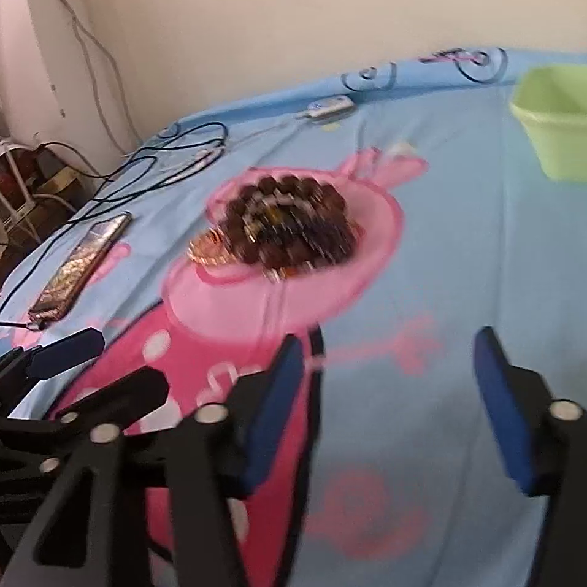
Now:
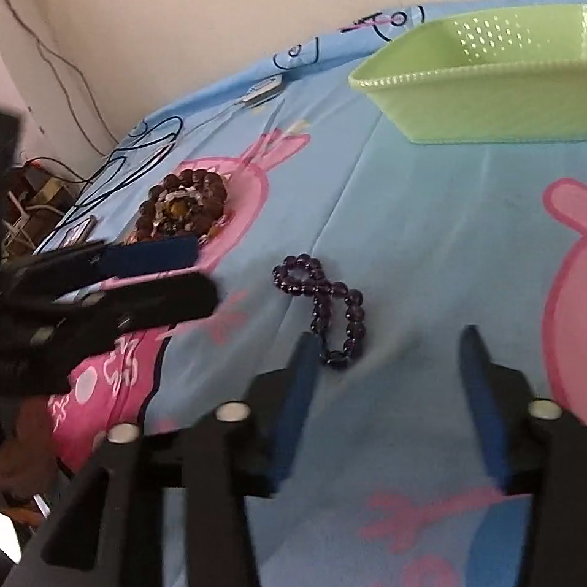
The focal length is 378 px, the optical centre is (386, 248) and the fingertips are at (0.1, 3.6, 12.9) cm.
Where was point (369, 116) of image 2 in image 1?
[490, 150]
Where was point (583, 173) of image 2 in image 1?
out of view
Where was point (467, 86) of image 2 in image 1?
out of view
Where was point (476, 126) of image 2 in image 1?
out of view
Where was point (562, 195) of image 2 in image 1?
out of view
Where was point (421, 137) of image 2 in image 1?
[568, 176]
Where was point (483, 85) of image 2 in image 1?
out of view
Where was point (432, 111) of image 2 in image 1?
[583, 154]
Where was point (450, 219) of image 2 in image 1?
out of view
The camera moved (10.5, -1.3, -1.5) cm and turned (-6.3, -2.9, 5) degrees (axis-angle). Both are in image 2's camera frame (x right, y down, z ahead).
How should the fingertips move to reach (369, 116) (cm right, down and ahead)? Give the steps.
In image 1: (490, 150)
Lens distortion: small
Without the rotation = (490, 150) rotated by (6.3, 2.9, -5) degrees = (504, 92)
Parallax in x = 504 - 369 = 135 px
Pixels from centre = 504 - 386 = 118 px
Depth = (focal length * move right - pixels from centre * move ahead) / parallax = (378 * 10.5 - 118 * (-1.5)) / 135 = (3969 - (-177)) / 135 = 4146 / 135 = 30.7 cm
Right of the camera: about -1.5 cm
Down from the camera: about -11.1 cm
From the fingertips = (right, down, depth) - fingertips = (-1.5, -11.1, 30.7) - (0.1, 3.6, 12.9) = (-1.6, -14.7, 17.8) cm
If I closed now, would that point be between the fingertips? no
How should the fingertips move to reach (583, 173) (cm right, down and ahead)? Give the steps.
In image 1: out of view, so can't triangulate
Depth by eye: about 16.8 cm
Right of the camera: about 9.8 cm
Down from the camera: about -3.7 cm
From the fingertips = (right, down, depth) - fingertips = (9.8, -3.7, 16.8) - (0.1, 3.6, 12.9) = (9.7, -7.3, 3.9) cm
If I closed now, would that point be between the fingertips? no
